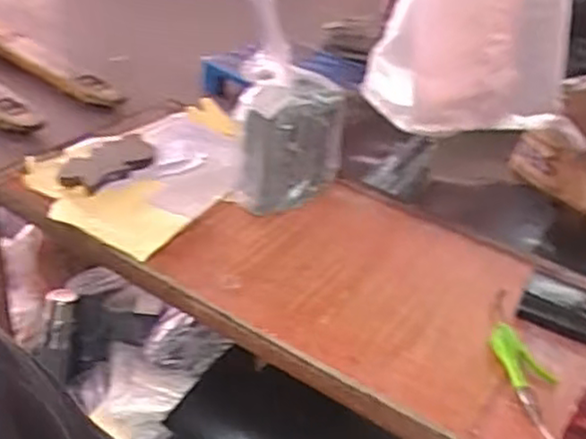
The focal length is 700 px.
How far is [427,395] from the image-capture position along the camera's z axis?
3.236ft

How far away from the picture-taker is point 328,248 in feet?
4.038

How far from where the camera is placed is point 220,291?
1114mm

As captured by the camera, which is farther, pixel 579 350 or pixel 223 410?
pixel 223 410

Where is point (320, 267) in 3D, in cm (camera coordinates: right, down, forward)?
(4.6, 8.1, 118.2)

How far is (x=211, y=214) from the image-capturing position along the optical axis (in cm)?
124.0

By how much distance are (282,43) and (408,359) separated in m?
0.638

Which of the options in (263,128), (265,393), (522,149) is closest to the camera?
(263,128)

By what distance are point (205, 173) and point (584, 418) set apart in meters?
0.862

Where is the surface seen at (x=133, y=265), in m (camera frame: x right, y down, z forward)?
(-0.254, 0.074, 1.125)

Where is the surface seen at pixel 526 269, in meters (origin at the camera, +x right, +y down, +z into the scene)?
(0.398, 0.085, 1.192)

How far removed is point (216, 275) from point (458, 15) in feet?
1.763

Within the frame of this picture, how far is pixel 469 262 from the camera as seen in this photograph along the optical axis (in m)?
1.218

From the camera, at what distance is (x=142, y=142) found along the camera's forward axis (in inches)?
56.11

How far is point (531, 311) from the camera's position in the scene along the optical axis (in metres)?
1.125

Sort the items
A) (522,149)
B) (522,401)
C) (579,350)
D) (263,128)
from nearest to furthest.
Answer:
(522,401)
(579,350)
(263,128)
(522,149)

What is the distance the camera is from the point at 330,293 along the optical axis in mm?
1125

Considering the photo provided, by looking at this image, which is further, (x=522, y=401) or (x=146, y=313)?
(x=146, y=313)

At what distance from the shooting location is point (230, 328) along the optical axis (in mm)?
1035

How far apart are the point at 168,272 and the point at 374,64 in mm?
470

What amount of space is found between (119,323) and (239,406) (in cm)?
32.9

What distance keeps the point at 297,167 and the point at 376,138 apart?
1.031m

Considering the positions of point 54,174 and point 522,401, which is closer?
point 522,401
